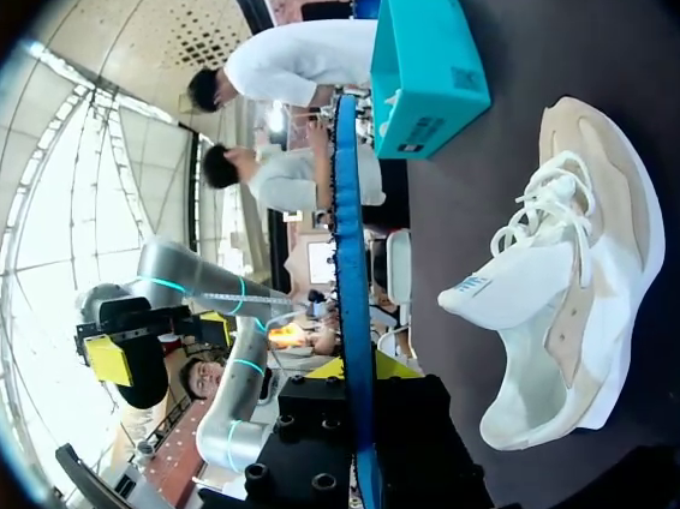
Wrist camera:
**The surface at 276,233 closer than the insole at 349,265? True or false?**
false

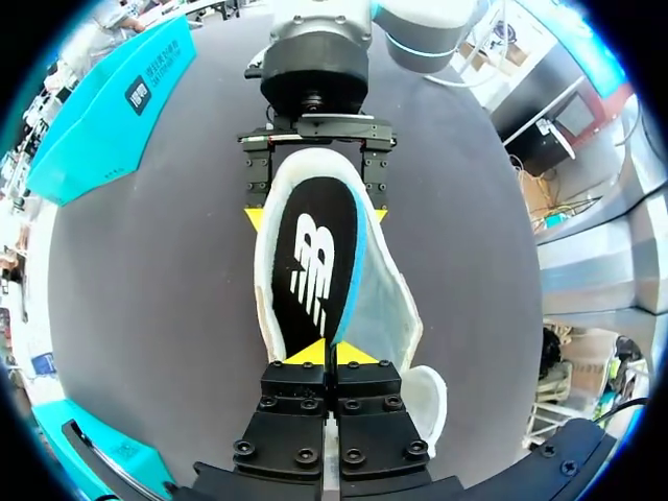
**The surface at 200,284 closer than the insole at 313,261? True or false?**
false

